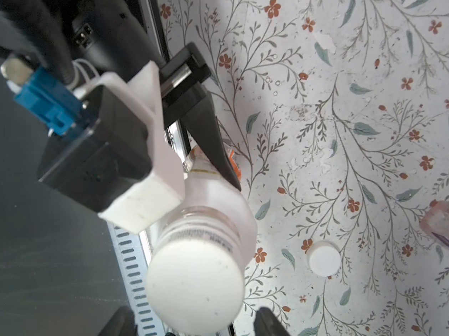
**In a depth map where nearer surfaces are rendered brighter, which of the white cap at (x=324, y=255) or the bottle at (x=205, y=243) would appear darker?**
the white cap

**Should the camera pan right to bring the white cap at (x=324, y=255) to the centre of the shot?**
yes

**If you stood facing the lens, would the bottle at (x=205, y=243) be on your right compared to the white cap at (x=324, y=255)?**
yes

